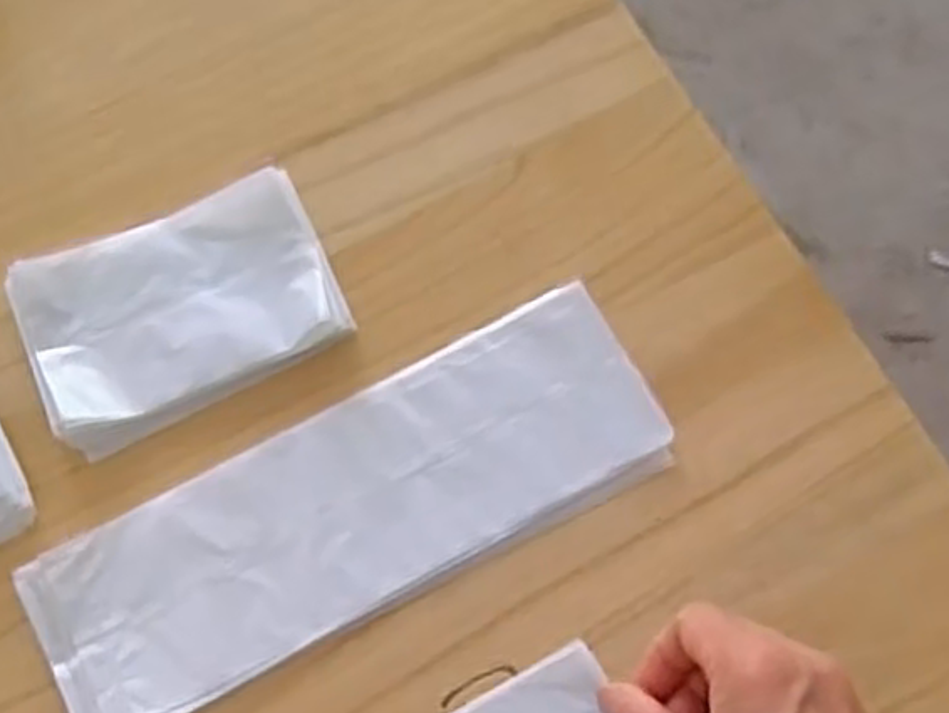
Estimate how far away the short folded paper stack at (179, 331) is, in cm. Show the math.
Opposite edges: (32, 369), (327, 258)
Real span ≈ 13.5 cm
Span in the image = sqrt((327 - 32)^2 + (369 - 258)^2) = 315 px
Focal length ≈ 1140 px
Depth = focal length * real span / span in the image = 1140 * 13.5 / 315 = 48.9 cm
